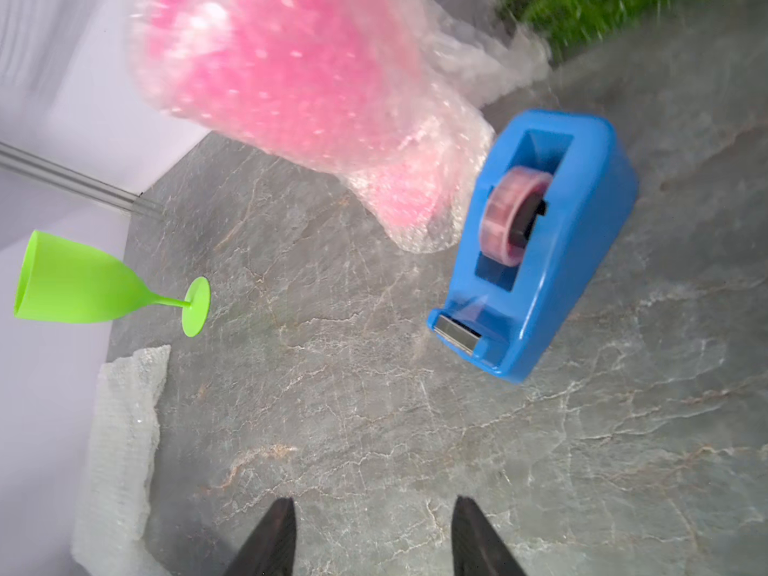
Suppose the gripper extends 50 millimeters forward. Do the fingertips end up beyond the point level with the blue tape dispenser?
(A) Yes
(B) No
(B) No
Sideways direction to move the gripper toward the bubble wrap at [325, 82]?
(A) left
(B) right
(A) left
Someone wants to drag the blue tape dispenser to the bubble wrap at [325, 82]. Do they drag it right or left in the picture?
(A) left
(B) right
(A) left
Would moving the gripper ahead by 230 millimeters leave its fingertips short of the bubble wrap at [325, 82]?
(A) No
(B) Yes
(A) No
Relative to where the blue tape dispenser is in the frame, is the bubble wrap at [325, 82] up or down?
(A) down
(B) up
(B) up
